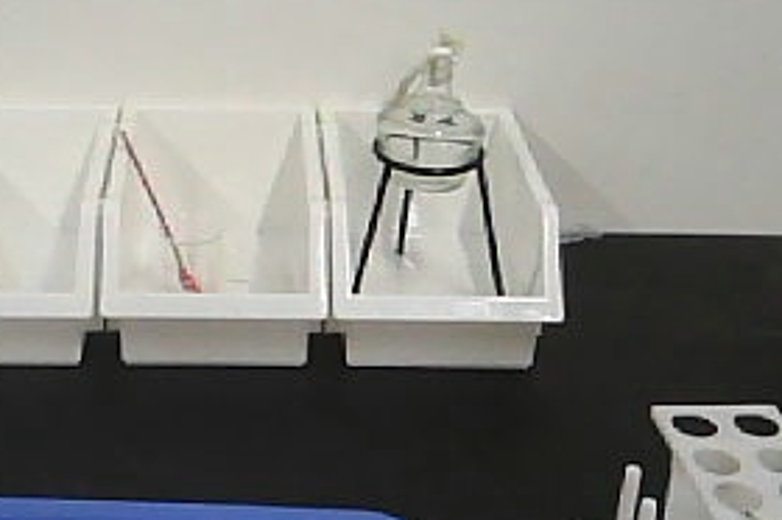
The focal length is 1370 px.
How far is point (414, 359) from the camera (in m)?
0.951
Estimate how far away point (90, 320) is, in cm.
92.8
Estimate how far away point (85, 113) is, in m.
1.101
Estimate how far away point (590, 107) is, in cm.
109.7
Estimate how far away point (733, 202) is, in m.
1.140
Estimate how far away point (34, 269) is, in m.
1.083
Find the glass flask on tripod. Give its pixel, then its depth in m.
(431, 138), 1.005 m
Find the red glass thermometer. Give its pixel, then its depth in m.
(182, 269), 1.041 m
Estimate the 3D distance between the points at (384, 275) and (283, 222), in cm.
10.2
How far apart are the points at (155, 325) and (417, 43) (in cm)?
31.9
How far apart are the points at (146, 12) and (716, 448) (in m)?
0.547
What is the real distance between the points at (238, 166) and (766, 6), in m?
0.432
